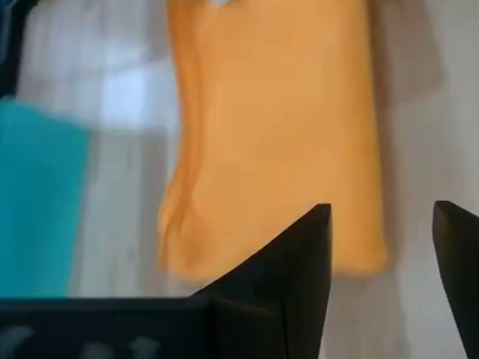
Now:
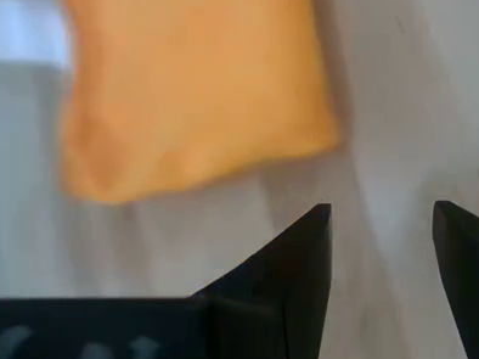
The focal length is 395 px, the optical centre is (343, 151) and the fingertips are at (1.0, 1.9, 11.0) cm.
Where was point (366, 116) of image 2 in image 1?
[414, 240]
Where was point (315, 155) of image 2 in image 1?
[370, 274]
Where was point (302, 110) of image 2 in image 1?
[362, 237]
